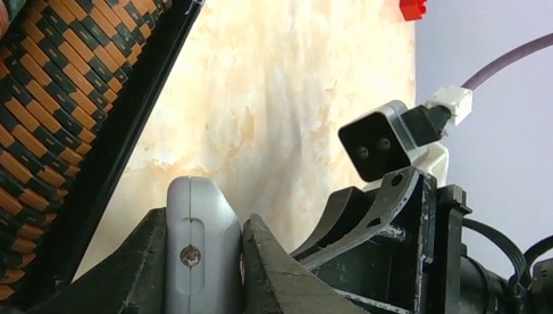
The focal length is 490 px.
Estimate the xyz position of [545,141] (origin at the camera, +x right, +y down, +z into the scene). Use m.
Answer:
(0.331, -0.019, 0.666)

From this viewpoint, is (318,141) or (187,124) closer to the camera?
(187,124)

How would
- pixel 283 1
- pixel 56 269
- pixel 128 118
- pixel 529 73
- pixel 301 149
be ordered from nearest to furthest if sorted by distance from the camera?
pixel 56 269, pixel 128 118, pixel 283 1, pixel 301 149, pixel 529 73

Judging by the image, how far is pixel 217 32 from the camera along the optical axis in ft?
0.89

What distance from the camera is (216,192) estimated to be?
128 millimetres

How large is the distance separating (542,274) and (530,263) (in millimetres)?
18

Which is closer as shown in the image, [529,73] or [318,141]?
[318,141]

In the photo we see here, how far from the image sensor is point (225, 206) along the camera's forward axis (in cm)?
12.8

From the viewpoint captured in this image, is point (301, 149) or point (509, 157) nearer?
point (301, 149)

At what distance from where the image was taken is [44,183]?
0.414ft

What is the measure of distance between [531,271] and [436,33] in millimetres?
484

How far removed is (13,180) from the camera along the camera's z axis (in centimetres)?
11.7

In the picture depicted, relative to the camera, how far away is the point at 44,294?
5.32 inches

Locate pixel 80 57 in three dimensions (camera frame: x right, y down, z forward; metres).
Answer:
(-0.057, -0.029, 0.136)

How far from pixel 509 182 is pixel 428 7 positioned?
0.26 metres

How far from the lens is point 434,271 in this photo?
0.26m

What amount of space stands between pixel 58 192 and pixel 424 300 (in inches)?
7.31

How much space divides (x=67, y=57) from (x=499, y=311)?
0.850 feet

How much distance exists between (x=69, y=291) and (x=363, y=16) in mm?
454

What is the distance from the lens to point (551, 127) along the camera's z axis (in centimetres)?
66.1

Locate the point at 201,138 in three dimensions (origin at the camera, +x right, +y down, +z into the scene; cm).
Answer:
(-4.0, -1.0, 25.9)

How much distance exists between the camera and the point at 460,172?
71.6cm

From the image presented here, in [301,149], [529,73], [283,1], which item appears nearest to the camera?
[283,1]
